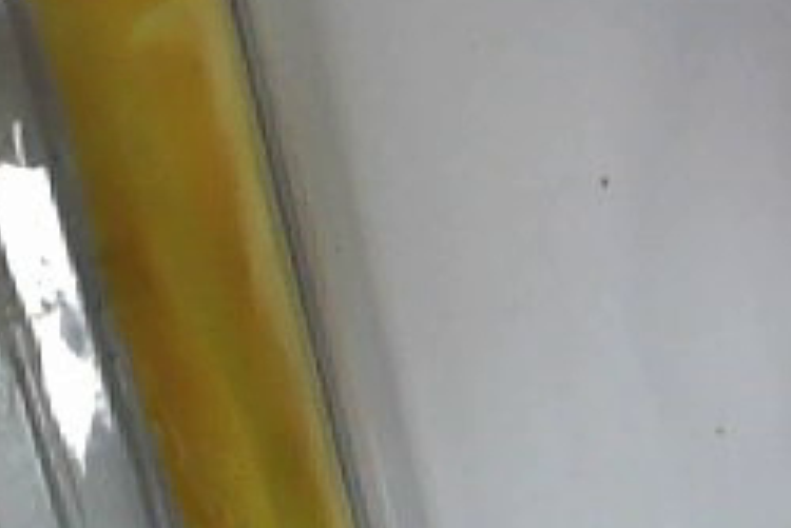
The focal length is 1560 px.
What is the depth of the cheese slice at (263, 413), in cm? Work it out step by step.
True size ≈ 2.3 cm
Endpoints: (155, 442), (323, 398)
Apparent size = √((323 − 155)² + (442 − 398)²) = 174 px
Distance = focal length × true size ÷ apparent size = 1560 × 2.3 ÷ 174 = 20.6 cm
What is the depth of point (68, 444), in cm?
21.0
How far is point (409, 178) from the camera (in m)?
0.210
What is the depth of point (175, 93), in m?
0.197
